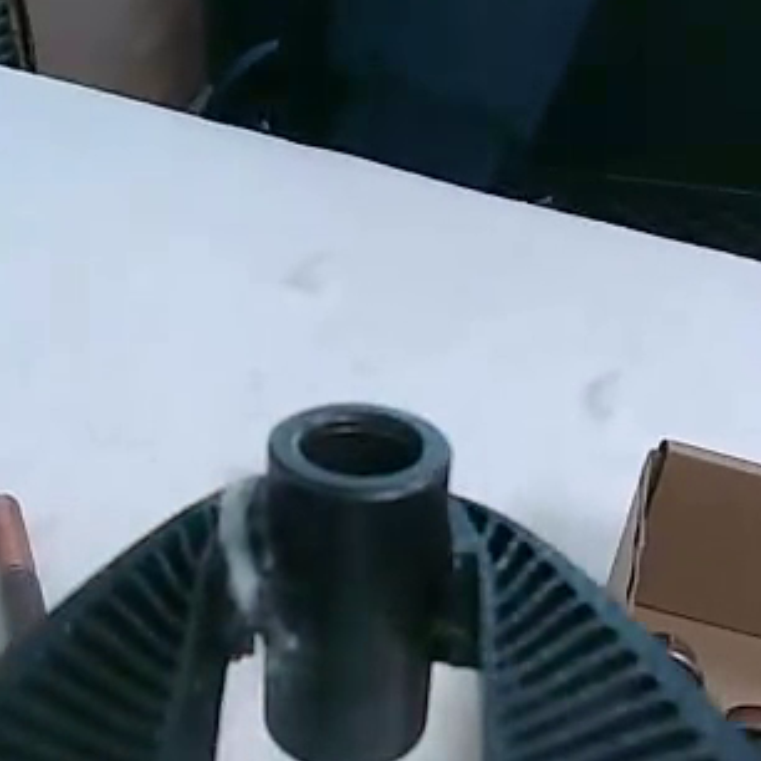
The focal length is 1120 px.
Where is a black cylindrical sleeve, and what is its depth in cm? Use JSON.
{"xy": [354, 605], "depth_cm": 11.5}
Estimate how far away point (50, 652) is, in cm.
10.0
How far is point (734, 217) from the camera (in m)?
0.73
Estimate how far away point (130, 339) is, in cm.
35.8
